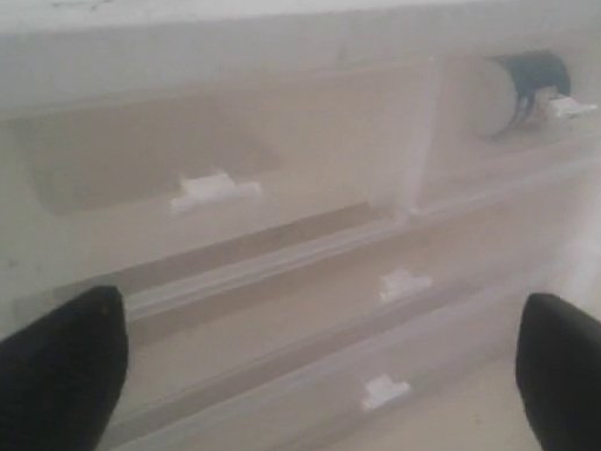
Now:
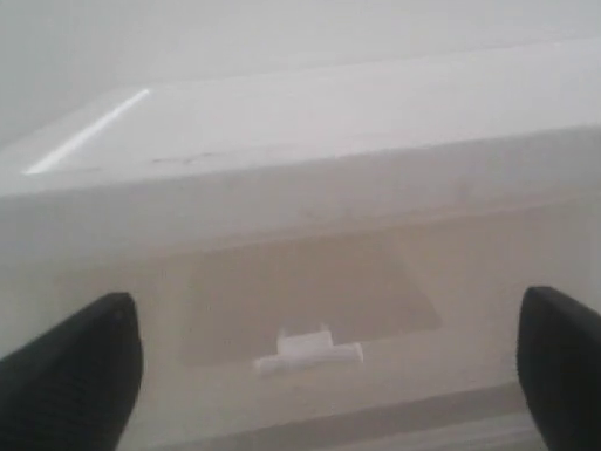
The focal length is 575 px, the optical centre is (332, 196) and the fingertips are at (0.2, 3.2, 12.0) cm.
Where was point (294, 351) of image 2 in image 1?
[202, 192]
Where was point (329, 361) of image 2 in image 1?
[234, 198]
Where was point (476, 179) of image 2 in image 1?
[352, 45]
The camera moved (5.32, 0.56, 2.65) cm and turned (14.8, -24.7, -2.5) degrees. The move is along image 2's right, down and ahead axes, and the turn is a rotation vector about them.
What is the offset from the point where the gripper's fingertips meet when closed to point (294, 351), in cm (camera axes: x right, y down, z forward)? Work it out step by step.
In image 1: (202, 192)
Lens distortion: small
Without the rotation = (202, 192) rotated by (-14.8, 24.7, 2.5) degrees = (452, 345)
Shift in x = 452 - 294 = 158 px
Pixels from centre = 452 - 332 = 120 px
Depth = (focal length * move right - pixels from centre * move ahead) / shift = (575 * 5.32 - 120 * 2.65) / 158 = (3059 - 318) / 158 = 2741 / 158 = 17.3 cm
Right of the camera = (x - centre x) * depth / focal length = (294 - 332) * 17.3 / 575 = -1.1 cm
Down from the camera = (y - centre y) * depth / focal length = (351 - 196) * 17.3 / 575 = 4.7 cm
Offset = (right, down, depth) - fingertips = (-1.1, 4.7, 17.3) - (0.2, 3.2, 12.0) = (-1.3, 1.5, 5.3) cm
Between the fingers? no
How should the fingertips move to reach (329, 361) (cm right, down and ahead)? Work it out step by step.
In image 1: (234, 198)
Lens distortion: small
Without the rotation = (234, 198) rotated by (-14.8, 24.7, 2.5) degrees = (485, 355)
Shift in x = 485 - 329 = 156 px
Pixels from centre = 485 - 332 = 153 px
Depth = (focal length * move right - pixels from centre * move ahead) / shift = (575 * 5.32 - 153 * 2.65) / 156 = (3059 - 405.45) / 156 = 2653.55 / 156 = 17.0 cm
Right of the camera = (x - centre x) * depth / focal length = (329 - 332) * 17.0 / 575 = -0.1 cm
Down from the camera = (y - centre y) * depth / focal length = (361 - 196) * 17.0 / 575 = 4.9 cm
Offset = (right, down, depth) - fingertips = (-0.1, 4.9, 17.0) - (0.2, 3.2, 12.0) = (-0.3, 1.7, 5.0) cm
Between the fingers? no
